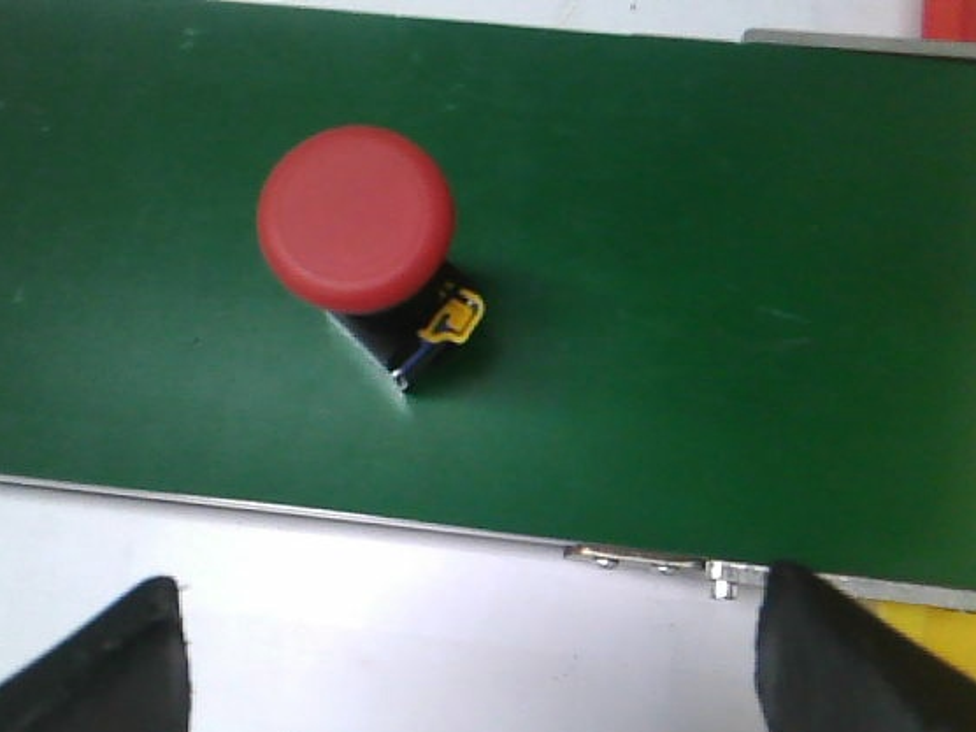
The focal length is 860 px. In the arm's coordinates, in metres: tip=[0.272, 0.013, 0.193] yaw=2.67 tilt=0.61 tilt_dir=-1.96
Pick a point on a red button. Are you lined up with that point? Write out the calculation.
Red button: at (355, 220)
Where the gripper would land if lowered vertically: (518, 627)
Error right in the picture ~ -0.025 m
Error up in the picture ~ 0.076 m
Picture right, in the arm's axes = (cos(yaw), sin(yaw)) = (cos(2.67), sin(2.67)) = (-0.891, 0.454)
Picture up, in the arm's axes = (-sin(yaw), cos(yaw)) = (-0.454, -0.891)
Move = error right * picture right + error up * picture up = -0.025 * (-0.891, 0.454) + 0.076 * (-0.454, -0.891) = (-0.012, -0.079) m
Target = tip + move = (0.272, 0.013) + (-0.012, -0.079) = (0.260, -0.066) m
Distance to move = sqrt((-0.012)**2 + (-0.079)**2) = 0.080 m
Lined up (within 0.02 m)? 0.080 >= 0.02, so no
